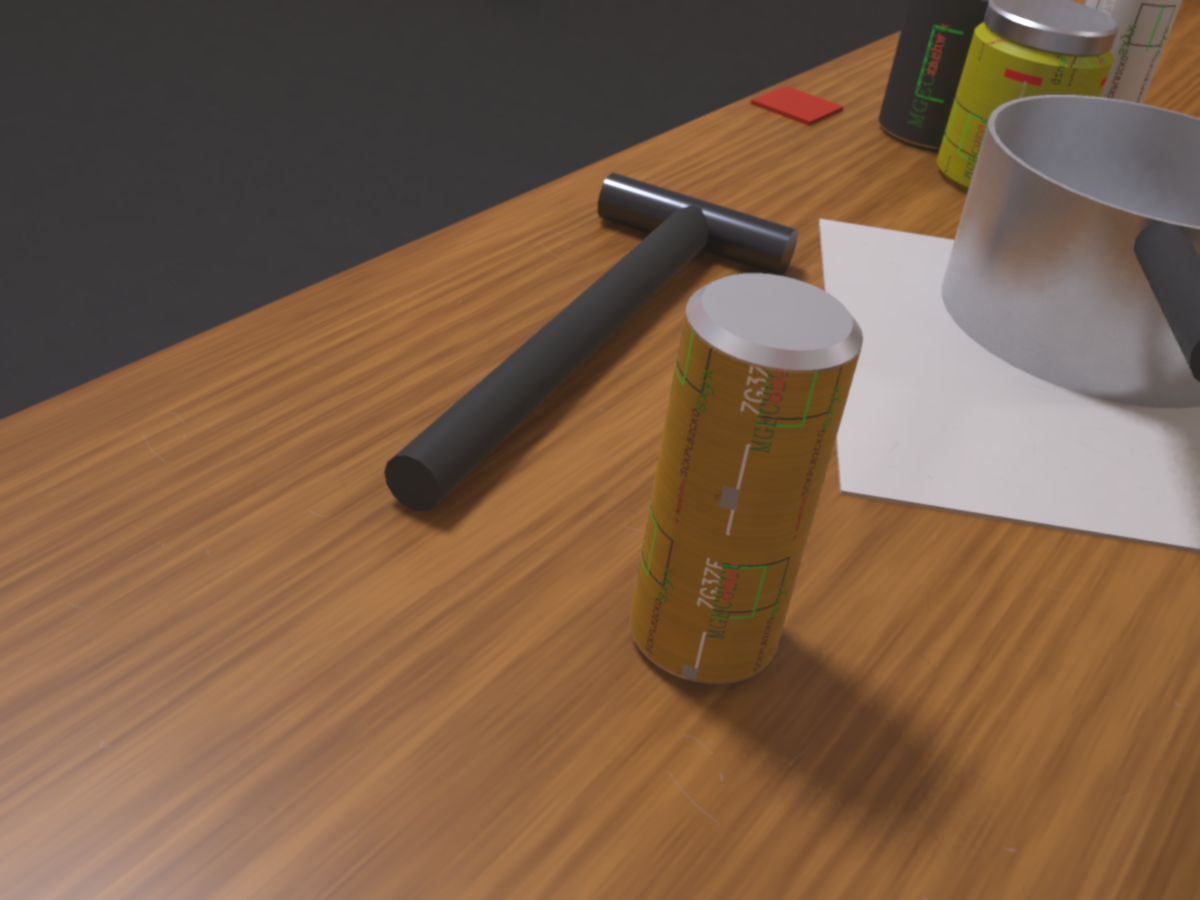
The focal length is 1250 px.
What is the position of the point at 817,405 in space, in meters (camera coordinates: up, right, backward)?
(0.013, 0.063, -0.358)

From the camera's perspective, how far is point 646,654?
1.402 ft

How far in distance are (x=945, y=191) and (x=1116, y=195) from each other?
120 mm

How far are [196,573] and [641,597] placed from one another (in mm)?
158

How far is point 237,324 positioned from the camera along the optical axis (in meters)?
0.576

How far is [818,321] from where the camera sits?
36.4 cm

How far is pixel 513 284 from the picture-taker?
63.9 centimetres

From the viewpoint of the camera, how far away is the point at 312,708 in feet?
1.302

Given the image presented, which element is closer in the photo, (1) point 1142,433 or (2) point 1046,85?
(1) point 1142,433

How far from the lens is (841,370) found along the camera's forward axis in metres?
0.356

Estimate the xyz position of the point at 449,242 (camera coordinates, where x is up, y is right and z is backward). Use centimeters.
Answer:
(11.1, -8.1, -66.8)

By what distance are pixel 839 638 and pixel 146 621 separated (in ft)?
0.794

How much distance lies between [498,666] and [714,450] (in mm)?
113

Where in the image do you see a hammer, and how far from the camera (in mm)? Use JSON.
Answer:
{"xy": [582, 328], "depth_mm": 565}

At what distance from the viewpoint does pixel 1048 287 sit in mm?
598

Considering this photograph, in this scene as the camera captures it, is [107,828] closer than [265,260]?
Yes

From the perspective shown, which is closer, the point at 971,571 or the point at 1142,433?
the point at 971,571

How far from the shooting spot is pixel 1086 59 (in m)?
0.749
